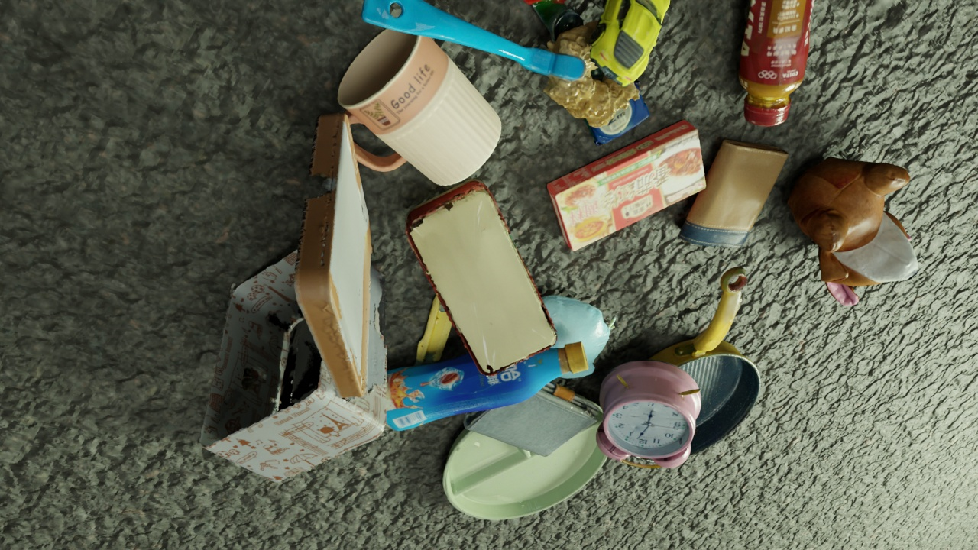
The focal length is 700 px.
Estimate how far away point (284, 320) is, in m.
0.484
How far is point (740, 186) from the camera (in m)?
0.723
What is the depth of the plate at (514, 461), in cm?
90.1
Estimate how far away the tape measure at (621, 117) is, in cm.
63.7
